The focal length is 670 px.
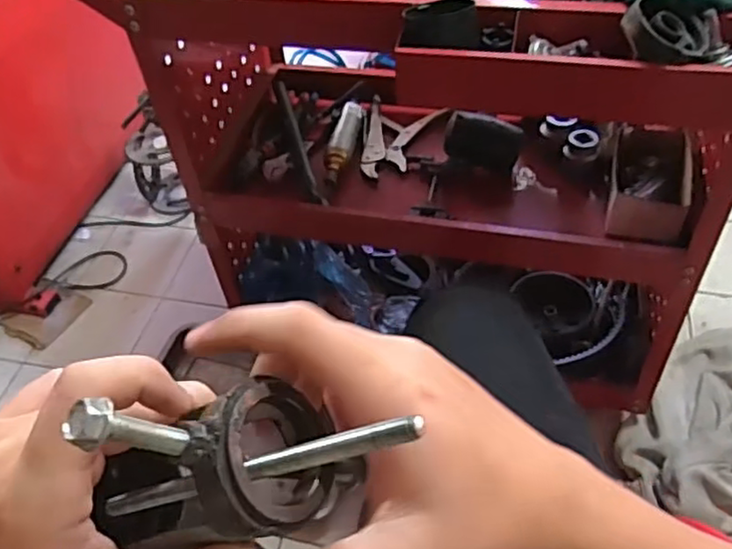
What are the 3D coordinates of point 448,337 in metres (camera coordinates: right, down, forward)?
(0.075, 0.058, 0.616)

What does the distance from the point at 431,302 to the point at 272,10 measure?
23.38 inches

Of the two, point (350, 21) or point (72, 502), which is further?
point (350, 21)

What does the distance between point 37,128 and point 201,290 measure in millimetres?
439

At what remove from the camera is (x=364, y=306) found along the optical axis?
1.082 meters

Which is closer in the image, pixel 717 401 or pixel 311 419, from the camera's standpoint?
pixel 311 419

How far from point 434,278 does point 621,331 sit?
1.038ft

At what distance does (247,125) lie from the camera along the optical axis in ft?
3.315

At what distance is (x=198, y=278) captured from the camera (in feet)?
4.182

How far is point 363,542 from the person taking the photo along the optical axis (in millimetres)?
211

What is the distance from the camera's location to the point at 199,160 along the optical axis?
884 mm

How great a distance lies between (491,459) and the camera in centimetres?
22.9

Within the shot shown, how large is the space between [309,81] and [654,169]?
55.1 centimetres

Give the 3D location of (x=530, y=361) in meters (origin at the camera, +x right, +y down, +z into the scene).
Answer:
(0.141, 0.075, 0.582)

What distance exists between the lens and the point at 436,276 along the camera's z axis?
1.177m

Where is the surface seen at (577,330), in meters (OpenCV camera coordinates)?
(0.323, 0.085, 1.032)

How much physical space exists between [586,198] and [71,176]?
100.4 cm

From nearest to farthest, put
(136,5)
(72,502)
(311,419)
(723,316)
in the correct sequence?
(72,502) < (311,419) < (136,5) < (723,316)

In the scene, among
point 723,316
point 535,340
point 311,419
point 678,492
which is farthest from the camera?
point 723,316

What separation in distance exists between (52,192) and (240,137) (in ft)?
1.762

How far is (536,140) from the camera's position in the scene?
0.959 metres

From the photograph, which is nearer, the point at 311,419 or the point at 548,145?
the point at 311,419

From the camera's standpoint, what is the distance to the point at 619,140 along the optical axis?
2.873ft
